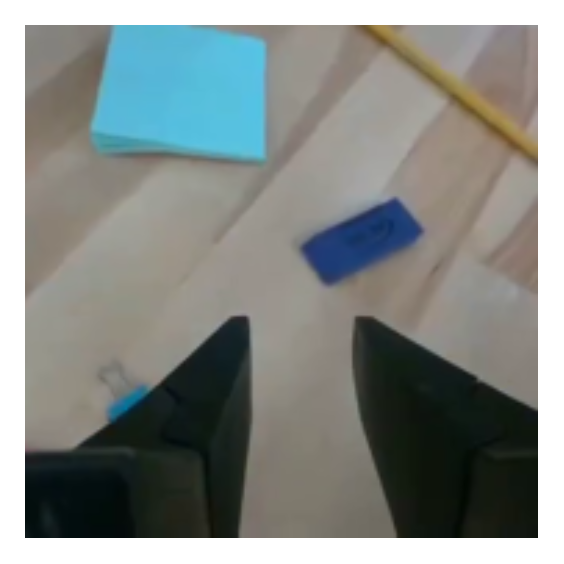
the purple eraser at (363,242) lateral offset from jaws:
3.2 cm to the right
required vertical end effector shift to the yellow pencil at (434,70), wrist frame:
4.9 cm up
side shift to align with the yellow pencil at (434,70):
8.3 cm to the right
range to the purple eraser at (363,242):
22.7 cm
